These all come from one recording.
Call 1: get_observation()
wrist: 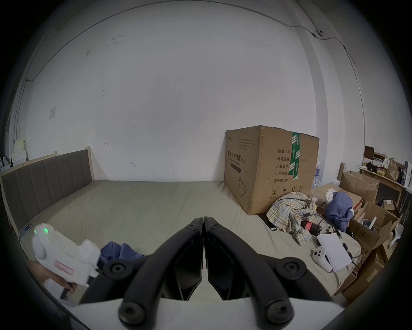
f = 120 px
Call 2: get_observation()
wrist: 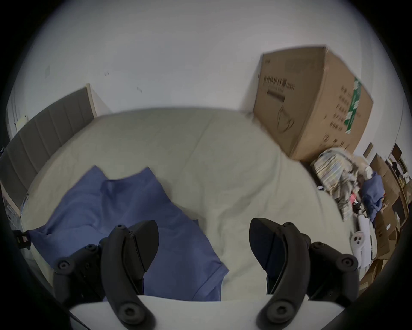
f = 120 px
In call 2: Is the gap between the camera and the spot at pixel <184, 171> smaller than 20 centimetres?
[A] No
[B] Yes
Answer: [A] No
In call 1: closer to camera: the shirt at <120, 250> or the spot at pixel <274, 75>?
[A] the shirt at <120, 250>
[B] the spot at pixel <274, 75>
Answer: [A] the shirt at <120, 250>
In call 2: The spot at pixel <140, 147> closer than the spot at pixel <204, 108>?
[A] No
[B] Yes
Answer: [B] Yes
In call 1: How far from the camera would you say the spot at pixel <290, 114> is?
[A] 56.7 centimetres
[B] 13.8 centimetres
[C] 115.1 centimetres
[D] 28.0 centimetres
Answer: [C] 115.1 centimetres
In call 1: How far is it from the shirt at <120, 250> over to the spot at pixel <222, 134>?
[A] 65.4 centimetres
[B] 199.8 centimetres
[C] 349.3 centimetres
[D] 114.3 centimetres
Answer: [D] 114.3 centimetres
